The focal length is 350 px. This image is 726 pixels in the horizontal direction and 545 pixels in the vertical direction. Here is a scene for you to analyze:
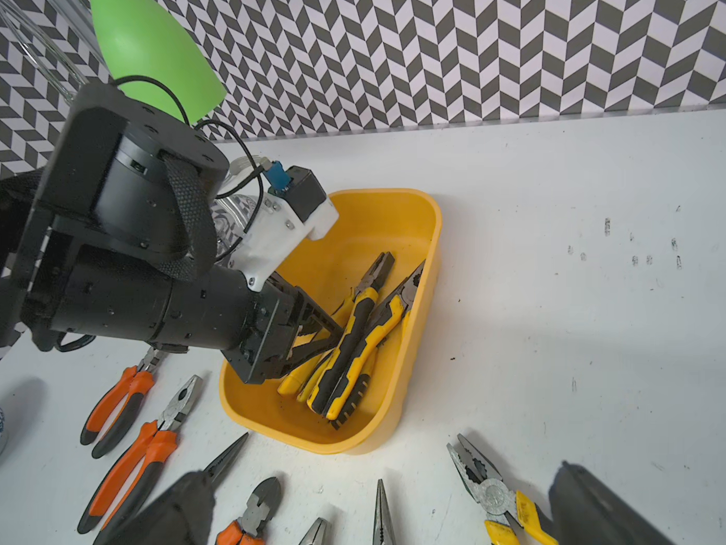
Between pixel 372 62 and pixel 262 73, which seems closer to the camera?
pixel 372 62

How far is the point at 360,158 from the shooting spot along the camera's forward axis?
21.46 inches

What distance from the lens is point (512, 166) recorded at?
44.2 centimetres

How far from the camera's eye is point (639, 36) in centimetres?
36.8

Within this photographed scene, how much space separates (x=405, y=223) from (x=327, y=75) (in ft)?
0.957

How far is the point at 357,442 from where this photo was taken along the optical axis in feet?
0.799

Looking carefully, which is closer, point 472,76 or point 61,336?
point 61,336

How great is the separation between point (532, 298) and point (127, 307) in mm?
325

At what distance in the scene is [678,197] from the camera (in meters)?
0.354

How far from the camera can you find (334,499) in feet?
0.948

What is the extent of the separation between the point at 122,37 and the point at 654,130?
537 mm

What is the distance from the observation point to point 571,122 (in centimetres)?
44.8

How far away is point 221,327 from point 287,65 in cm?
45.5

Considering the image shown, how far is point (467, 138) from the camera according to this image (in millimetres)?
501

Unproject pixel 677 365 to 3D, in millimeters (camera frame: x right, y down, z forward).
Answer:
(238, 66, 275)

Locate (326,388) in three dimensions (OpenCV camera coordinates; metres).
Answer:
(-0.033, 0.097, 0.311)

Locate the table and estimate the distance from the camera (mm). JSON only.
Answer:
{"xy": [592, 332], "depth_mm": 306}

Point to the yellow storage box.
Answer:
[420,257]

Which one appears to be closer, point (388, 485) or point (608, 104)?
point (388, 485)
